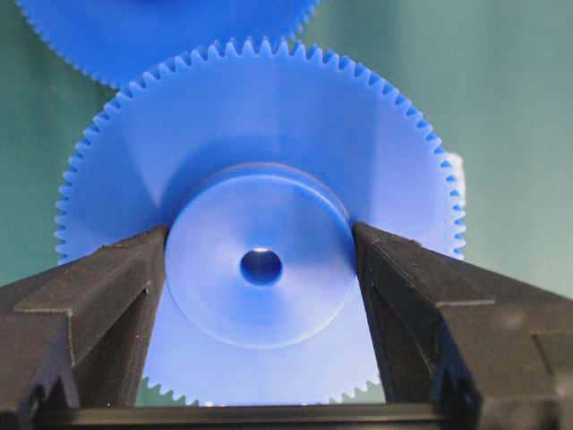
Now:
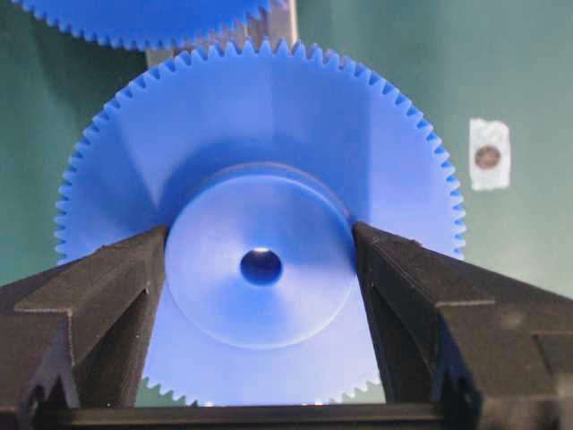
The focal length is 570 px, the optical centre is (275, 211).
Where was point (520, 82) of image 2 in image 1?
[471, 116]
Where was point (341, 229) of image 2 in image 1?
moved
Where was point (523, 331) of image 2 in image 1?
on the gripper
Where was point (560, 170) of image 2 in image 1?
[509, 190]
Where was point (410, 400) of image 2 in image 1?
on the gripper
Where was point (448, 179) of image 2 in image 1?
moved
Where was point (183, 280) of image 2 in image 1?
moved
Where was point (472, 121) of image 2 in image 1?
hidden
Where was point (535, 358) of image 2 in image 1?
on the gripper
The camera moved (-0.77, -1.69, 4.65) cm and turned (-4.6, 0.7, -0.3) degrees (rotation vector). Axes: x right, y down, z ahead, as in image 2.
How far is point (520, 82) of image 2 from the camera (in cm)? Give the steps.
Same point in image 1: (471, 116)
Lens distortion: small
With the camera's turn undone = (471, 116) rotated by (4.6, -0.7, 0.3) degrees = (467, 70)
Shift in x = 467 - 520 = -53 px
Pixels from centre = 467 - 275 = 192 px
Depth = (focal length * move right - pixels from centre * move ahead) / shift = (570 * (-0.77) - 192 * 4.65) / (-53) = (-438.9 - 892.8) / (-53) = -1331.7 / (-53) = 25.1 cm
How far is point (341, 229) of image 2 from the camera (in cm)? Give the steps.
Same point in image 1: it moved, so can't triangulate
Depth ~ 14.6 cm
